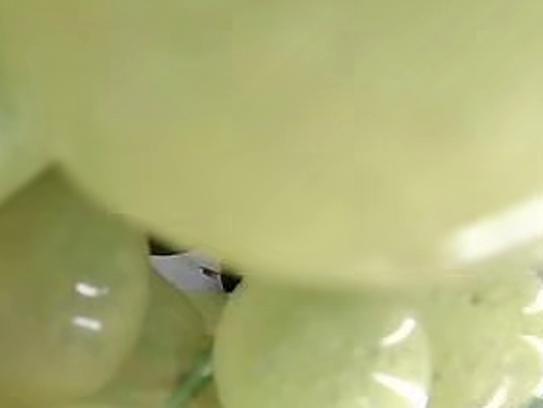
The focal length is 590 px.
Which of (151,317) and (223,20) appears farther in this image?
(151,317)

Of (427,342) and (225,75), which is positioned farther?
(427,342)

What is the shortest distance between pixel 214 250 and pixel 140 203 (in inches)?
0.41

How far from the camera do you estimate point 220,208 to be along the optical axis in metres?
0.067

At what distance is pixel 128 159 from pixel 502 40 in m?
0.037

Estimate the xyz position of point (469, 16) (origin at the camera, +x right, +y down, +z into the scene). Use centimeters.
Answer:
(1.7, -1.6, 5.4)

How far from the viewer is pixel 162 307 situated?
80 millimetres

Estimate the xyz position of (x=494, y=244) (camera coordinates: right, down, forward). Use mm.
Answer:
(25, 5, 68)

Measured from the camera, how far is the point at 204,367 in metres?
0.078

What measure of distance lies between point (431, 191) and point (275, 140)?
0.057ft

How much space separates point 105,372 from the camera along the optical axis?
0.073m

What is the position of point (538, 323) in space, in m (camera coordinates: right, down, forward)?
(0.040, 0.018, 0.089)

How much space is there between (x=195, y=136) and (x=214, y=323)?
0.030m

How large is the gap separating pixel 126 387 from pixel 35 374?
0.46 inches

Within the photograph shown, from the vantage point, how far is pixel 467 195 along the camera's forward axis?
64mm

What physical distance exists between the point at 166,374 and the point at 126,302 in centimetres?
1.2

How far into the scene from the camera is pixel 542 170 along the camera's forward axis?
6.3 cm

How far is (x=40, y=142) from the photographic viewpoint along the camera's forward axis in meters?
0.064

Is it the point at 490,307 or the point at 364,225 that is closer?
the point at 364,225

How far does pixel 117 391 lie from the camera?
73mm

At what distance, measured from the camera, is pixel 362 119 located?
0.059m
